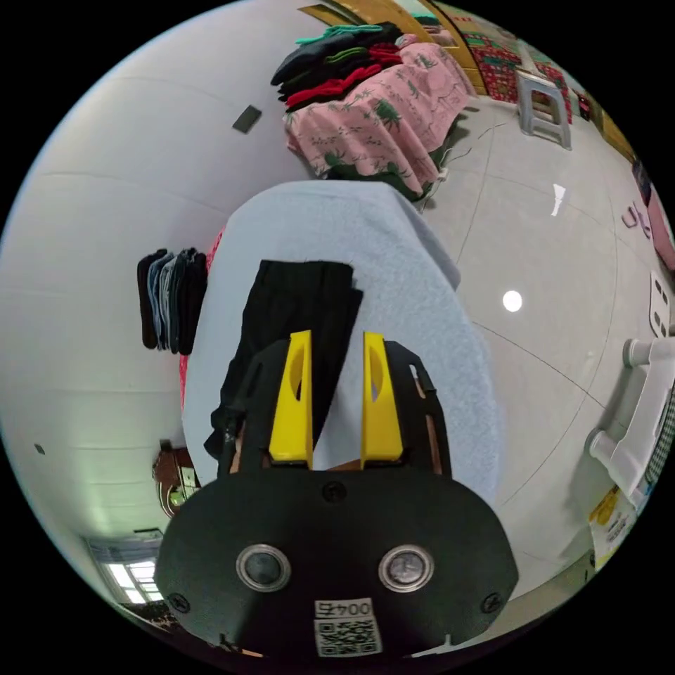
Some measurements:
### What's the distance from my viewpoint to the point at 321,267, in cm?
29.3 centimetres

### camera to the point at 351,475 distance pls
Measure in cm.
4.9 centimetres

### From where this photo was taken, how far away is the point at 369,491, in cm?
4.5 centimetres

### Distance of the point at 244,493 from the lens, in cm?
4.2 centimetres

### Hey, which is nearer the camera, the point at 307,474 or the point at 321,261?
the point at 307,474

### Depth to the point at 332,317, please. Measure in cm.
26.9 centimetres

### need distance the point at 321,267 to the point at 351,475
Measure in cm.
29.1 centimetres

